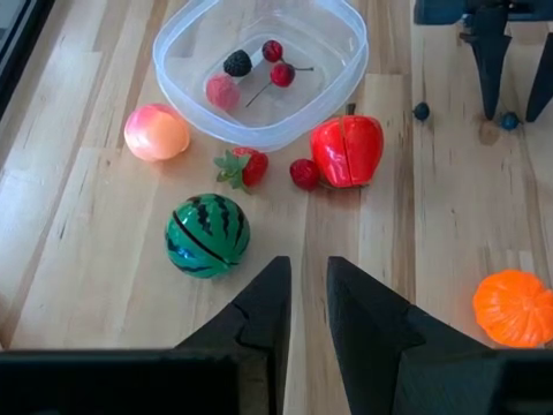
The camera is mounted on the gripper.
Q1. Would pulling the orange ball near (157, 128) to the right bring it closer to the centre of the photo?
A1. yes

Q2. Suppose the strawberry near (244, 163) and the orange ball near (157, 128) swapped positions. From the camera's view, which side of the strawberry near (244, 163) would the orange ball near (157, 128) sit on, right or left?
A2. right

